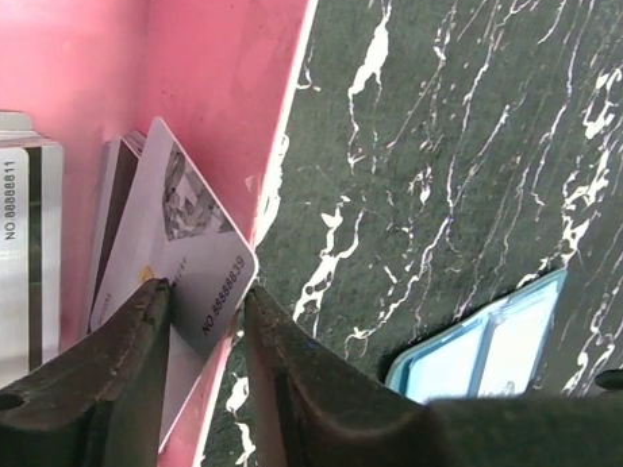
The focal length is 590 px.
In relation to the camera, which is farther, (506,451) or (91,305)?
(91,305)

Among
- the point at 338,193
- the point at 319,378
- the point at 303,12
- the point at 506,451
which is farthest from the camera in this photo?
the point at 338,193

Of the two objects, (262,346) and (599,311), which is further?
(599,311)

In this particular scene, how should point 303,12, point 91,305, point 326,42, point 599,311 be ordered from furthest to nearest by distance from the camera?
point 599,311 > point 326,42 > point 91,305 > point 303,12

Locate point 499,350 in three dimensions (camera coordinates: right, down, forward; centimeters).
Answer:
(12.0, 7.6, 40.5)

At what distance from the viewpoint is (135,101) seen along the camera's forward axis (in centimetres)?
17.5

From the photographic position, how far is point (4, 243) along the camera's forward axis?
15.3cm

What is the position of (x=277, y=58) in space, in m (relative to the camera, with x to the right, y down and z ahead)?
(-0.008, -0.039, 0.129)

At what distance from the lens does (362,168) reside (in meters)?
0.26

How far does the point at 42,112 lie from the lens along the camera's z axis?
0.16 metres

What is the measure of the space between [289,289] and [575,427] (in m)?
0.23

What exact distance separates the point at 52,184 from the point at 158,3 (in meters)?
0.06

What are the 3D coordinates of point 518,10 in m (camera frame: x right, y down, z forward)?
(0.090, -0.099, 0.273)

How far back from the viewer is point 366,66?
0.763 feet

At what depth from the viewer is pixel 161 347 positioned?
0.12 metres

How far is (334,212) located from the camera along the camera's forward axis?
0.857ft

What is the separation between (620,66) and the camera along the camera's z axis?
0.35 m

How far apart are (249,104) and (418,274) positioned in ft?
0.68

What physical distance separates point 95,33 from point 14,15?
0.075 ft

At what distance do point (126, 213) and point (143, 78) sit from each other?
42 millimetres

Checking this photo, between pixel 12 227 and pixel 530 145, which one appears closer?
pixel 12 227

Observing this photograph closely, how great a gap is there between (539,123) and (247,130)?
0.766ft

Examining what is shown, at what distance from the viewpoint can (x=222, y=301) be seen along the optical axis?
13.1 centimetres
